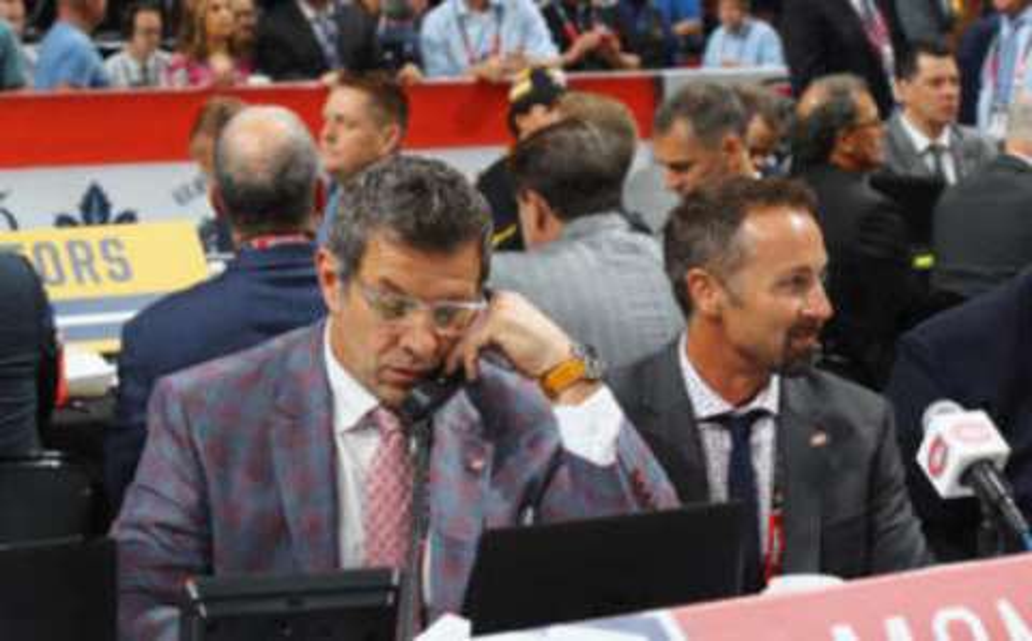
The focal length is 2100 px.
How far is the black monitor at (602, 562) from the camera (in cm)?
264.1
